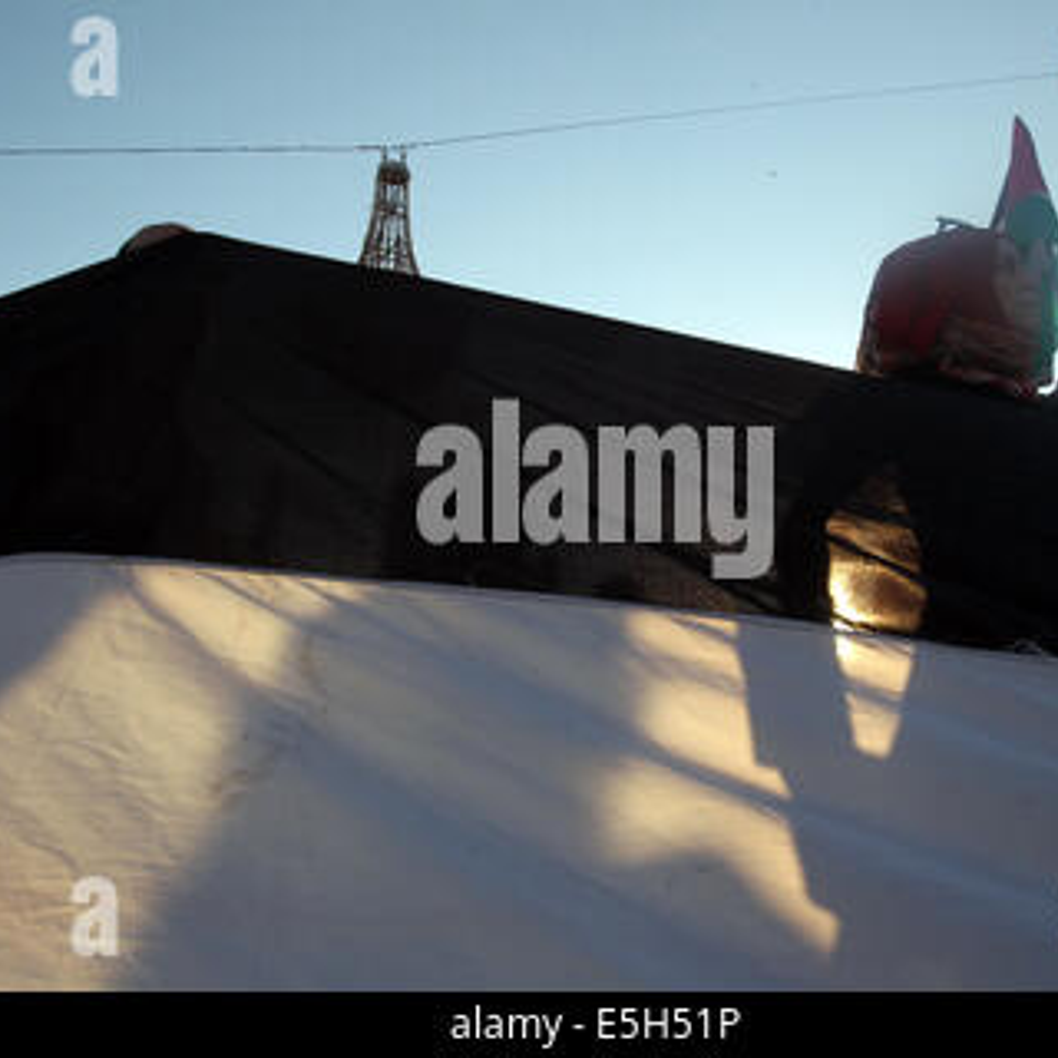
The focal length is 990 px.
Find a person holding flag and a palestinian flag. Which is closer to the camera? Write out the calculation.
Person holding flag: at (986, 302), depth: about 123.9 cm
Palestinian flag: at (1039, 229), depth: about 169.7 cm
Compare the depths: 123.9 < 169.7
Closer to the camera: person holding flag
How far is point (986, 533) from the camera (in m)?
0.927
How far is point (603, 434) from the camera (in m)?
0.891
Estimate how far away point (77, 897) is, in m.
0.559
